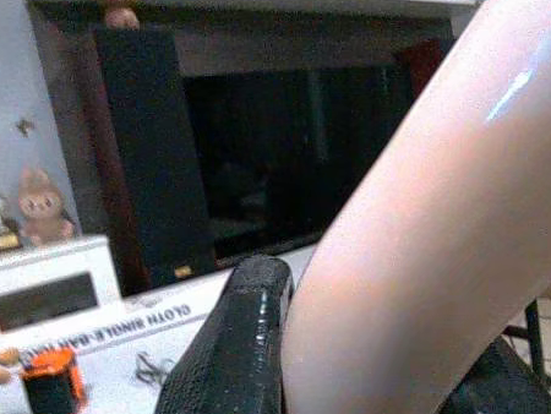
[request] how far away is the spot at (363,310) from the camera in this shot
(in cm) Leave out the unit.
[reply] 5.8
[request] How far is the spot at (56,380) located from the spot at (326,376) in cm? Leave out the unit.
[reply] 71.1
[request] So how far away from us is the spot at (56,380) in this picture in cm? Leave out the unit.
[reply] 66.7
